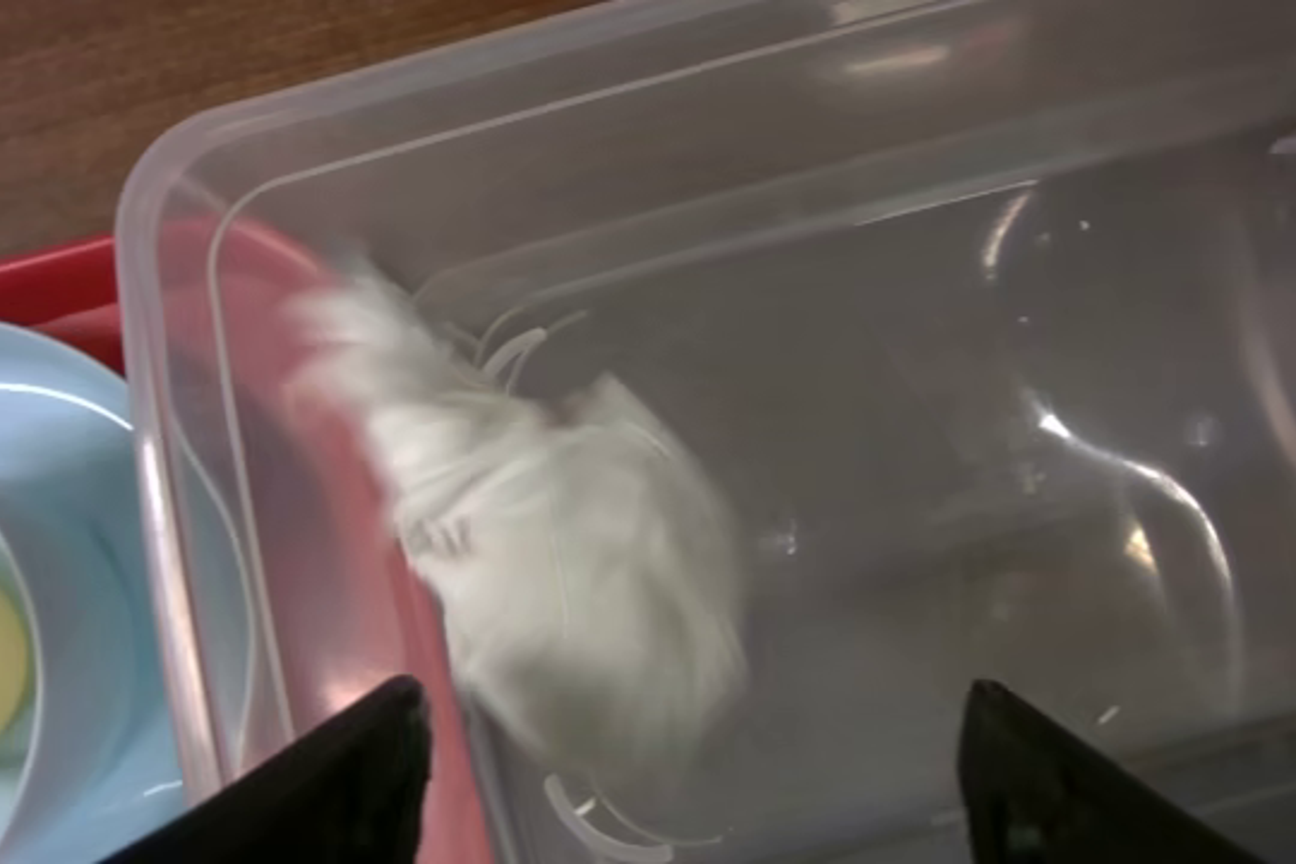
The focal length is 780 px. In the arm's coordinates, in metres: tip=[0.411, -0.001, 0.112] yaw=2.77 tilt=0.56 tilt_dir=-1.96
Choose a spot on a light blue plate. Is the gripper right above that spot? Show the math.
Light blue plate: at (32, 406)
Spot straight below the gripper: (689, 619)
Offset right in the image ≈ -0.180 m
Offset up in the image ≈ 0.054 m
Image right, in the arm's axes = (cos(yaw), sin(yaw)) = (cos(2.77), sin(2.77)) = (-0.932, 0.363)
Image up, in the arm's axes = (-sin(yaw), cos(yaw)) = (-0.363, -0.932)
Move = offset right * image right + offset up * image up = -0.180 * (-0.932, 0.363) + 0.054 * (-0.363, -0.932) = (0.148, -0.116) m
Goal = tip + move = (0.411, -0.001) + (0.148, -0.116) = (0.559, -0.117) m
Distance to move = sqrt(0.148^2 + (-0.116)^2) = 0.188 m
Lined up (within 0.02 m)? 0.188 >= 0.02, so no
